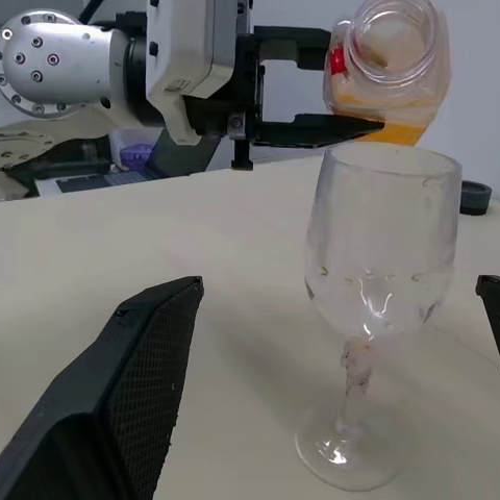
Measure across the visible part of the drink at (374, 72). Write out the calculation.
Actual span ≈ 6.2 cm
Edges: (325, 72), (450, 72)
Span in pixels = 450 - 325 = 125 px
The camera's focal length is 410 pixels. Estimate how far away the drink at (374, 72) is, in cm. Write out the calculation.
Distance = focal length · actual span / span in pixels = 410 · 6.2 / 125 = 20.3 cm
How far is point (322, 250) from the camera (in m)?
0.186
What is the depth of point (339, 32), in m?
0.202
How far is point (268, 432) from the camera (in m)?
0.252
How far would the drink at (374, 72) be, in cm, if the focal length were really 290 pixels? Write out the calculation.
Distance = focal length · actual span / span in pixels = 290 · 6.2 / 125 = 14.4 cm
